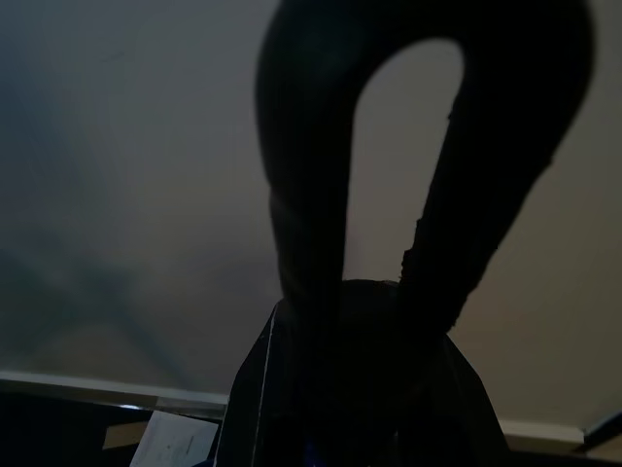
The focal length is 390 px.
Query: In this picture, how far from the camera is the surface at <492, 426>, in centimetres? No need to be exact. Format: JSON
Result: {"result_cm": 7}
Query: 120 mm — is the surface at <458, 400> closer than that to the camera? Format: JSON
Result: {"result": true}
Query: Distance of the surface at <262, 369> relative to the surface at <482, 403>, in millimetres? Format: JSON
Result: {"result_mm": 38}
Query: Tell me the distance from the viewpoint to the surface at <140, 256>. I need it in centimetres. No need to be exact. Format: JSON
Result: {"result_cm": 40}
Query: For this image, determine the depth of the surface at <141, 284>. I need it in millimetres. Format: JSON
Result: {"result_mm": 436}
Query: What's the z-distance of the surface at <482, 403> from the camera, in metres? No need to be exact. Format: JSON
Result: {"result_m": 0.07}
